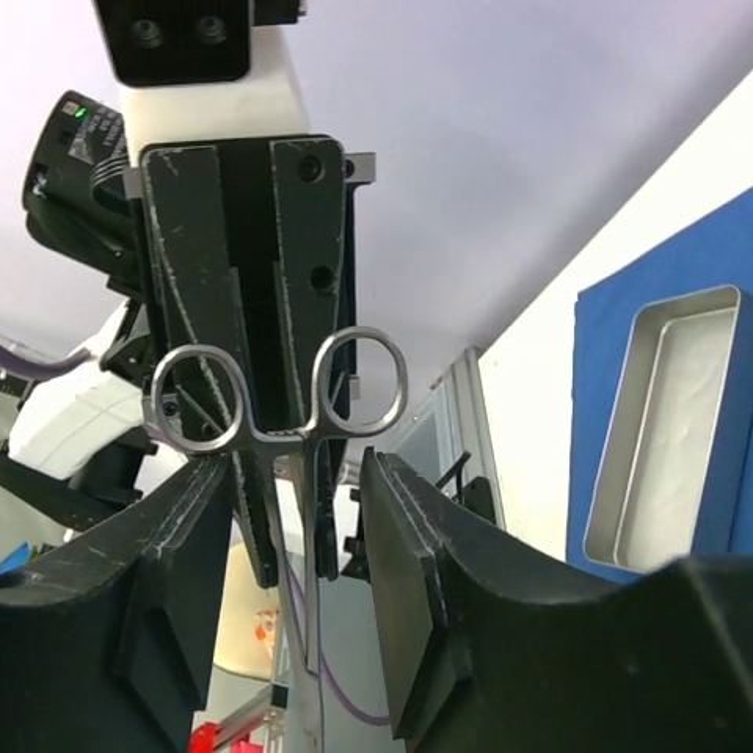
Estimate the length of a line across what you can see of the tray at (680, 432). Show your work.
Real span: about 9.5 cm
Edges: (613, 414), (746, 442)
Span in pixels = sqrt((746 - 613)^2 + (442 - 414)^2) = 136 px
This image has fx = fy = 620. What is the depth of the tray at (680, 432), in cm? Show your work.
Depth = focal length * real span / span in pixels = 620 * 9.5 / 136 = 43.3 cm
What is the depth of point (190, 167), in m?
0.179
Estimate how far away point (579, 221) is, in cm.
64.7
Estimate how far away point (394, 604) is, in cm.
10.9
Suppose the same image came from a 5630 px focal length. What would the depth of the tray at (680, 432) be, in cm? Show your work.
Depth = focal length * real span / span in pixels = 5630 * 9.5 / 136 = 393.3 cm
